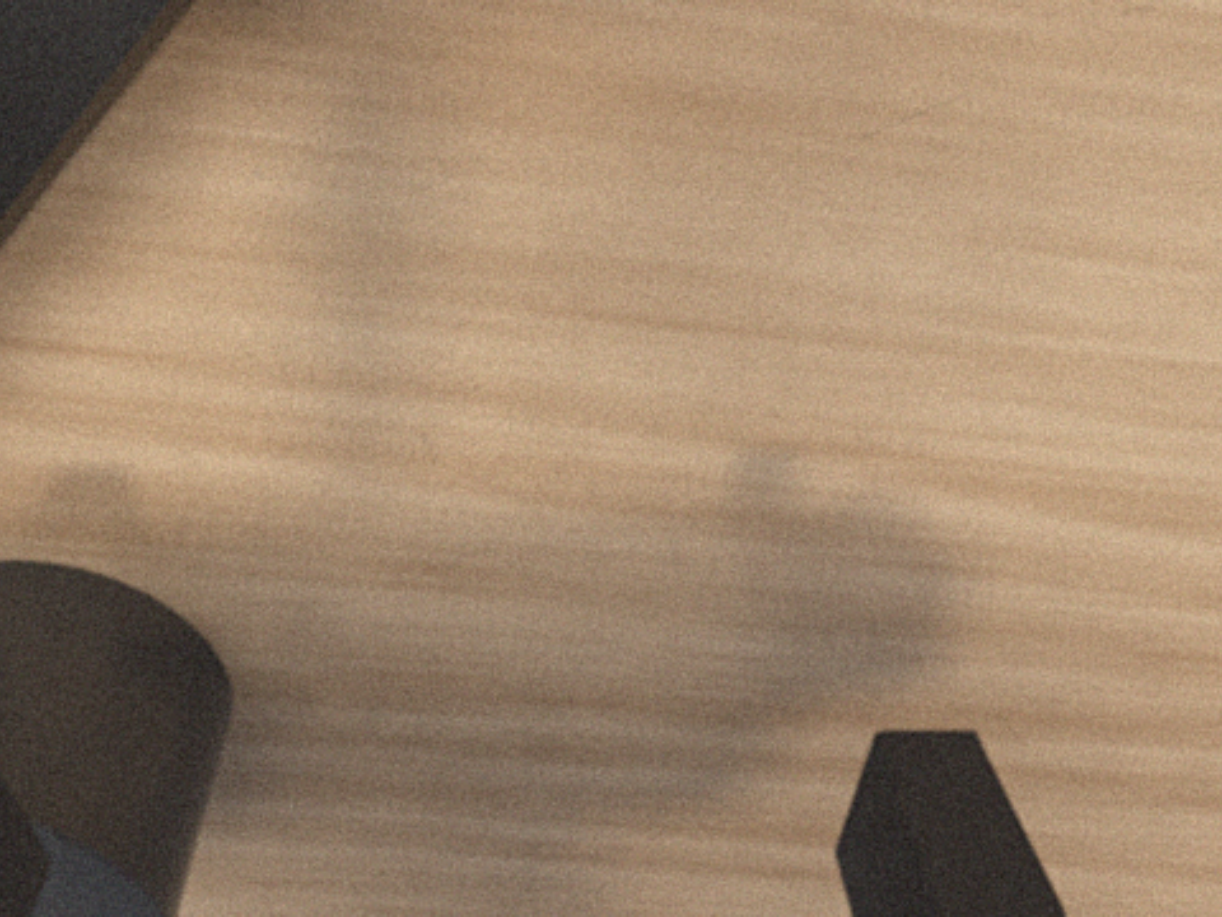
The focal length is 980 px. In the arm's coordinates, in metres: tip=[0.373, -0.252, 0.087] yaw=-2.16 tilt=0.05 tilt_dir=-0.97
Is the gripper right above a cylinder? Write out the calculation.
Cylinder: at (52, 714)
Where the gripper would land: (454, 457)
Offset right in the image ≈ -0.056 m
Offset up in the image ≈ -0.022 m
Image right, in the arm's axes = (cos(yaw), sin(yaw)) = (cos(-2.16), sin(-2.16)) = (-0.556, -0.831)
Image up, in the arm's axes = (-sin(yaw), cos(yaw)) = (0.831, -0.556)
Move = offset right · image right + offset up · image up = -0.056 · (-0.556, -0.831) + (-0.022) · (0.831, -0.556) = (0.013, 0.059) m
Target = tip + move = (0.373, -0.252) + (0.013, 0.059) = (0.386, -0.193) m
Distance to move = √(0.013² + 0.059²) = 0.060 m
Lined up (within 0.02 m)? 0.060 ≥ 0.02, so no
